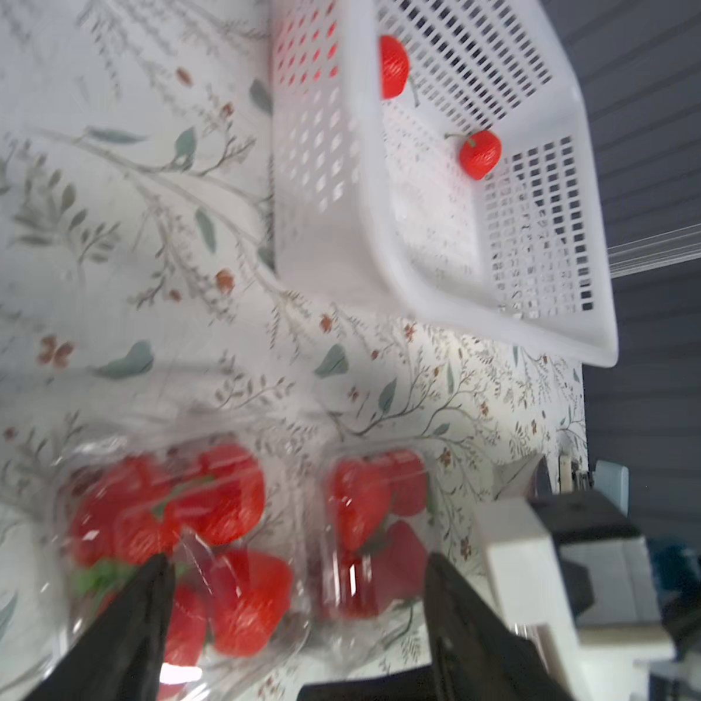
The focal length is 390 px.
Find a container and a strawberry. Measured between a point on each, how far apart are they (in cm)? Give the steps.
Container: pixel (187, 490), depth: about 14.9 cm
Strawberry: pixel (394, 56), depth: about 28.6 cm
Difference in the image plane: about 27.4 cm
Depth difference = 28.6 - 14.9 = 13.7 cm
Straight-line distance = sqrt(difference in the image plane^2 + depth difference^2) = sqrt(27.4^2 + 13.7^2) = 30.6 cm
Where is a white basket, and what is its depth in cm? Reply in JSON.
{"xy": [503, 269], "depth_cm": 40.7}
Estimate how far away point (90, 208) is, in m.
0.171
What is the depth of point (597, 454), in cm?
65.1
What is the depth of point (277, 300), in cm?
23.5
